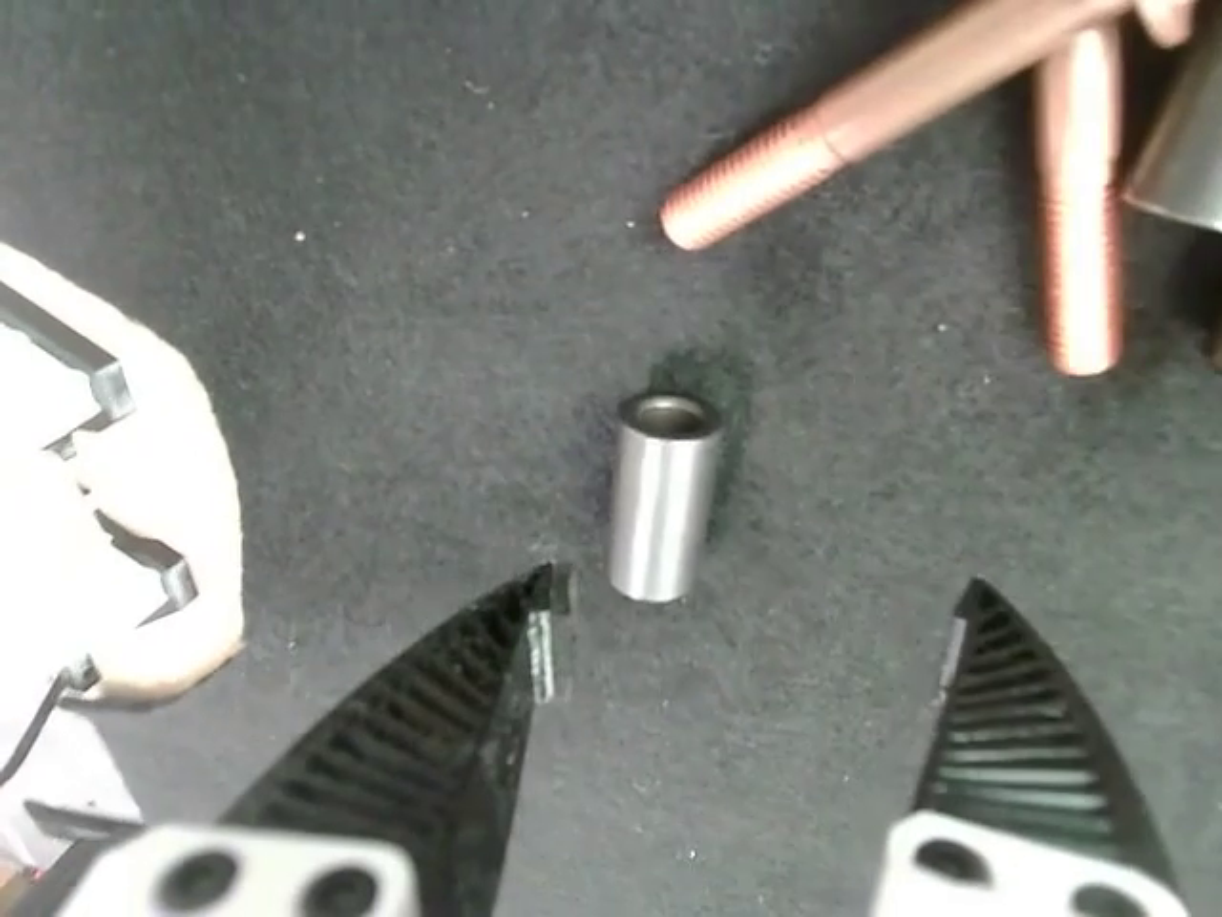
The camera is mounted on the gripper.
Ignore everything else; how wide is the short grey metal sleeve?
0.018 m
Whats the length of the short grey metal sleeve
0.038 m
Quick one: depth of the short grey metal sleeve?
0.143 m
